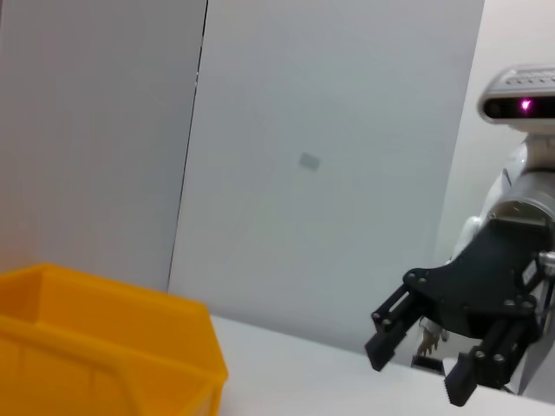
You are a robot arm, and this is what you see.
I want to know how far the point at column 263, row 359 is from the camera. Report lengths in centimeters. 70.6
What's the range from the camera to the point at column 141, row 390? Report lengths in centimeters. 51.4
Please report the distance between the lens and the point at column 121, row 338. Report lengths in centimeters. 52.3
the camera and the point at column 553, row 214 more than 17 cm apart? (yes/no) yes
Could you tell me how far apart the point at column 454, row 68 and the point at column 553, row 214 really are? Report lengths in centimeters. 46.5
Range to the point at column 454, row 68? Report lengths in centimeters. 76.9
